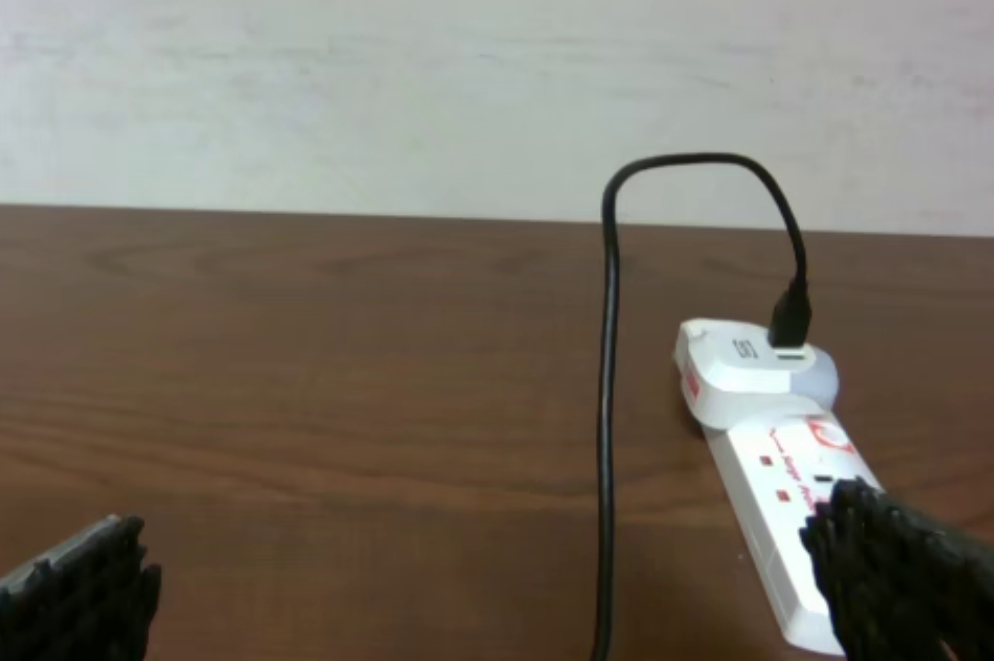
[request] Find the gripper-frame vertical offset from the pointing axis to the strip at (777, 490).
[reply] The gripper should go 123 mm down.
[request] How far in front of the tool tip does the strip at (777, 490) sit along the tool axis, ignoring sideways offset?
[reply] 169 mm or so.
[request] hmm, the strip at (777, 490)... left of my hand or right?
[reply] The answer is right.
